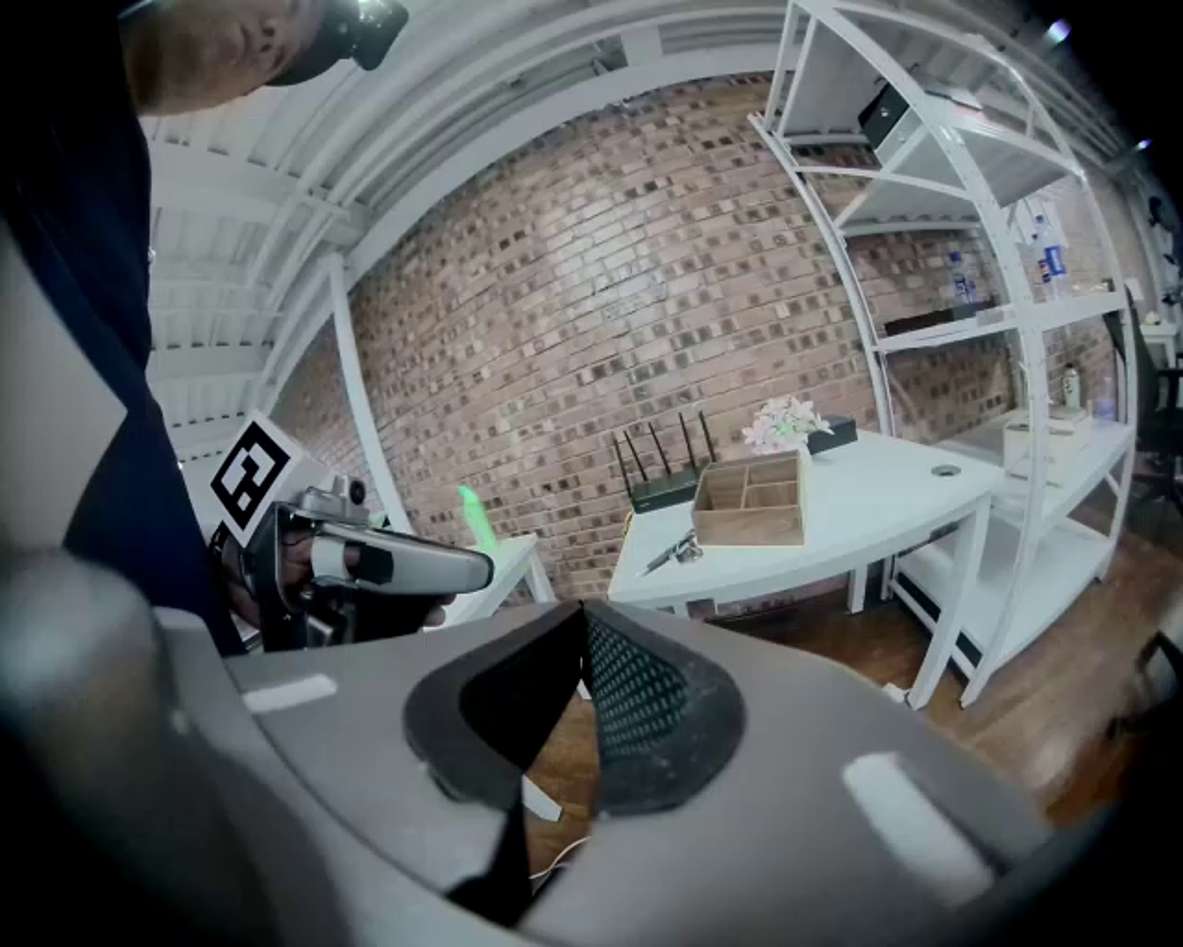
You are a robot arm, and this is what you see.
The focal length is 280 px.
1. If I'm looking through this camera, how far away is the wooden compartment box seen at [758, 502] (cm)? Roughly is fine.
45 cm
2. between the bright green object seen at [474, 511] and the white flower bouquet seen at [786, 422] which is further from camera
The bright green object
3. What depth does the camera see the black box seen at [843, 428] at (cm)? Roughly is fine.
64 cm
